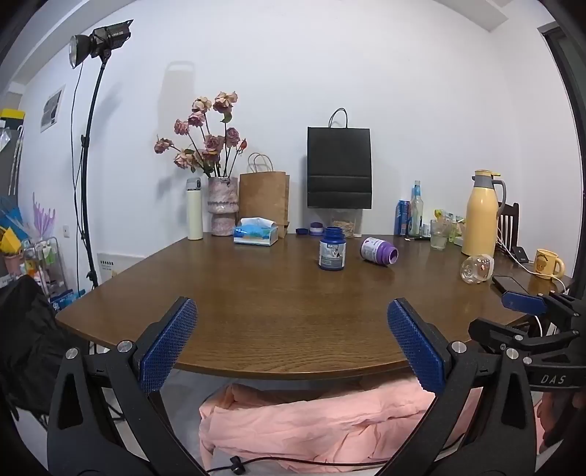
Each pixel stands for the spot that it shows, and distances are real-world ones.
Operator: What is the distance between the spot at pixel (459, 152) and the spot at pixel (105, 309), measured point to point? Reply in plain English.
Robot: ~1.504 m
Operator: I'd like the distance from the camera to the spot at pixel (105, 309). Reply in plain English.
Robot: About 0.271 m.
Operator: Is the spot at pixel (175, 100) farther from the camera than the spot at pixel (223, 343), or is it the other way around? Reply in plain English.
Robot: The spot at pixel (175, 100) is farther.
